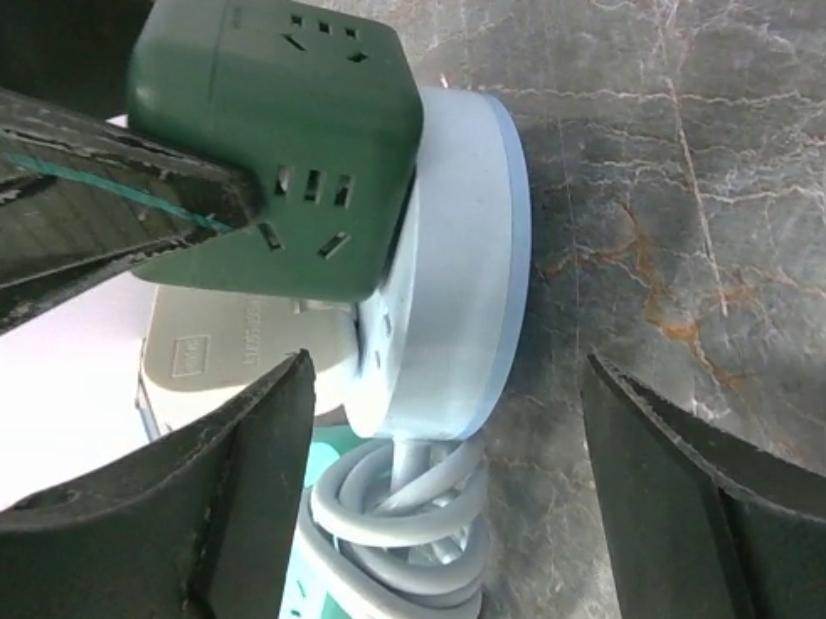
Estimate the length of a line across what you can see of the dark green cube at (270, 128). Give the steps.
Actual span ≈ 6.7 cm
Edge pixels: (248, 291), (289, 1)
Span in the image = √((289 - 248)² + (291 - 1)²) = 293 px
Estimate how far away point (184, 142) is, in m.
0.125
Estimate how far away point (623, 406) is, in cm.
11.5
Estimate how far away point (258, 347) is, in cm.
17.2
